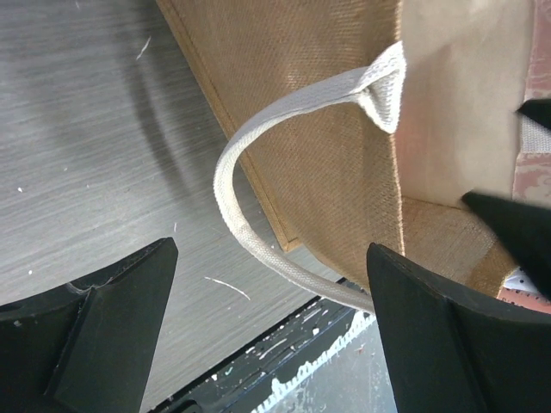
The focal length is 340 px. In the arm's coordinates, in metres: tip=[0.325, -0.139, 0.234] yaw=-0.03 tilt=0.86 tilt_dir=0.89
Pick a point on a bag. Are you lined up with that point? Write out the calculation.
Bag: pixel (322, 169)
Where the gripper would land, going straight down: (140, 180)
Offset right in the picture ~ 0.084 m
Offset up in the picture ~ 0.023 m
Picture right, in the arm's axes = (cos(yaw), sin(yaw)) = (cos(-0.03), sin(-0.03)) = (1.000, -0.030)
Picture up, in the arm's axes = (-sin(yaw), cos(yaw)) = (0.030, 1.000)
Move = offset right * picture right + offset up * picture up = 0.084 * (1.000, -0.030) + 0.023 * (0.030, 1.000) = (0.085, 0.020) m
Goal = tip + move = (0.325, -0.139) + (0.085, 0.020) = (0.410, -0.119) m
Length of the move = sqrt(0.085**2 + 0.020**2) = 0.087 m
Lined up (within 0.02 m)? 0.087 >= 0.02, so no
